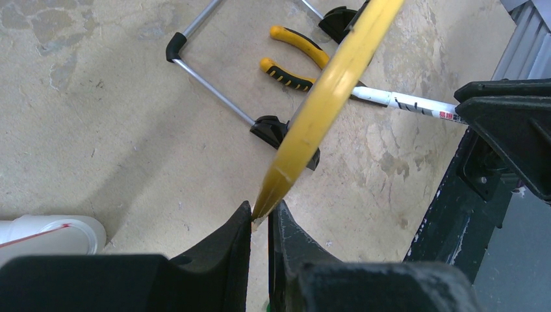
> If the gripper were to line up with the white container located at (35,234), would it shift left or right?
My answer: left.
